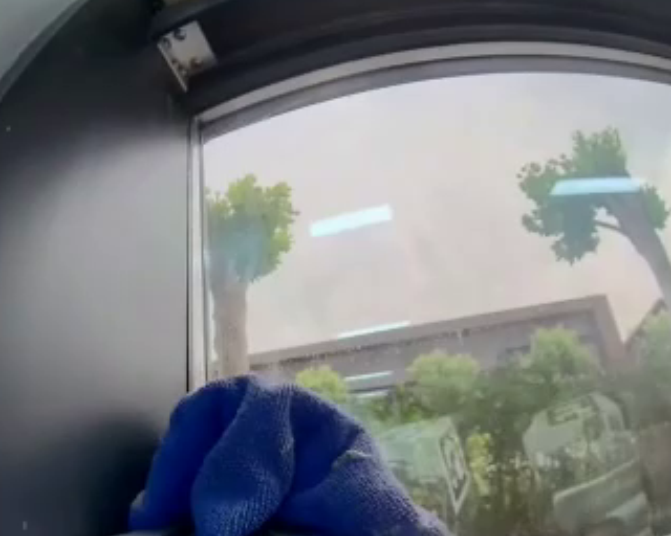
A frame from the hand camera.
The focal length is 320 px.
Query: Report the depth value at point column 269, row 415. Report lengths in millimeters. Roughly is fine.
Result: 88 mm
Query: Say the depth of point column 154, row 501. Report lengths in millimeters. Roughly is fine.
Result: 67 mm
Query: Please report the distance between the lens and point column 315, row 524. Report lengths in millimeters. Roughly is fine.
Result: 76 mm
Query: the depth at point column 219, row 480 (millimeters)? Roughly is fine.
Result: 72 mm
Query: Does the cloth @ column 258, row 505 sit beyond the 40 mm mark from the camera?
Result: yes
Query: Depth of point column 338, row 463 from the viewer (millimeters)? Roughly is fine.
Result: 88 mm
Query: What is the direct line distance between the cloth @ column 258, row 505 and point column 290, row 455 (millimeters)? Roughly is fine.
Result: 18 mm
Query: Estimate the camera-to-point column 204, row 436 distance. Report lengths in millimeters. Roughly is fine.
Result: 82 mm
